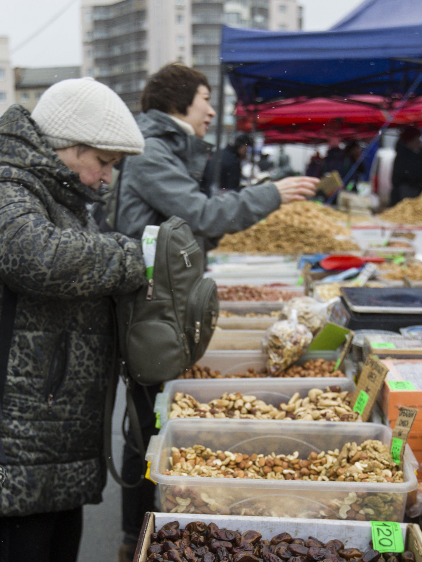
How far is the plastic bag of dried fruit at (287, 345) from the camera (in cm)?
207.2
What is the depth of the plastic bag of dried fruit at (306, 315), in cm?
226.0
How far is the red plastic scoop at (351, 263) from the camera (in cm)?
342.4
